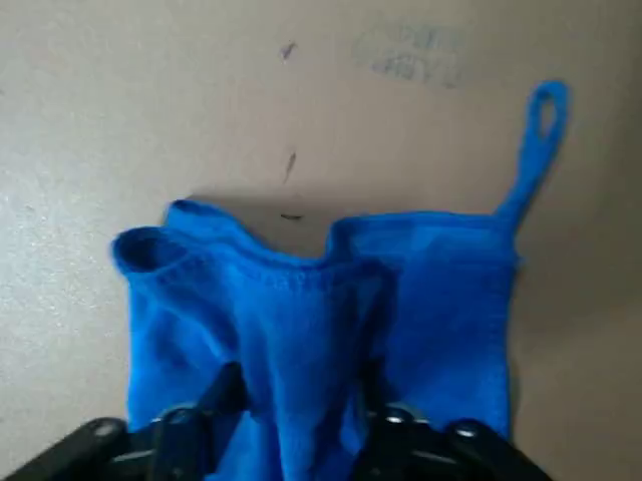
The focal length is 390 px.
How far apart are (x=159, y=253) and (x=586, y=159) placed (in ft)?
0.49

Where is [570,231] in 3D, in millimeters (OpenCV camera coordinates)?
(89, -4, 139)

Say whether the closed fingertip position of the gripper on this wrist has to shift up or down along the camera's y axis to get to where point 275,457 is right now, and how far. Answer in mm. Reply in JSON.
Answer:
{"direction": "down", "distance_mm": 23}

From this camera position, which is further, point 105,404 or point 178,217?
point 105,404

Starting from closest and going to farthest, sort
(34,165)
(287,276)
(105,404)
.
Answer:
1. (287,276)
2. (34,165)
3. (105,404)

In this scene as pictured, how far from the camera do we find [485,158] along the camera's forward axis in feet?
0.44

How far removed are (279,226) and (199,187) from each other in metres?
0.03

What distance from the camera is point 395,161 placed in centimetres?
13.3

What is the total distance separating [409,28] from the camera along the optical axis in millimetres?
123

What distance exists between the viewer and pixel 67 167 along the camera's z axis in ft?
0.44

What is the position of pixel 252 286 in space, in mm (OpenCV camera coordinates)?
(-22, 14, 122)

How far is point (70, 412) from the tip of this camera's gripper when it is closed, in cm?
9.7

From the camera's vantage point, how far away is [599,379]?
0.504ft

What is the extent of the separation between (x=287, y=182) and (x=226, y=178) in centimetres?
2.1

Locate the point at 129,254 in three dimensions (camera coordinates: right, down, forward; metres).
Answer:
(-0.065, 0.004, 0.131)

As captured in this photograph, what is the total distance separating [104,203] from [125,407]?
0.276ft

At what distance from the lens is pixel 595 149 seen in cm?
13.2

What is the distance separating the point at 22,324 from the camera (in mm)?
151

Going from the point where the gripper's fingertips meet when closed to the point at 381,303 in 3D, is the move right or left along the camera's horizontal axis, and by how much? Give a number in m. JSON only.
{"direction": "right", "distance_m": 0.029}

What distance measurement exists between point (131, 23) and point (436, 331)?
145mm

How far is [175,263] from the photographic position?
13.0 cm

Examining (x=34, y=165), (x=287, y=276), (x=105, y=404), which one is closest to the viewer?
(x=287, y=276)

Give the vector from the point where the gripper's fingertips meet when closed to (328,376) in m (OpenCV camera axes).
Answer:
(0.011, -0.011, -0.030)

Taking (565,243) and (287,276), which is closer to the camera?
(287,276)

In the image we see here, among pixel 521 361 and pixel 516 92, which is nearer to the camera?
pixel 516 92

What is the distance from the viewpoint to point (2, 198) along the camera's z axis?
5.45 inches

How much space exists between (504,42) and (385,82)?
0.04 meters
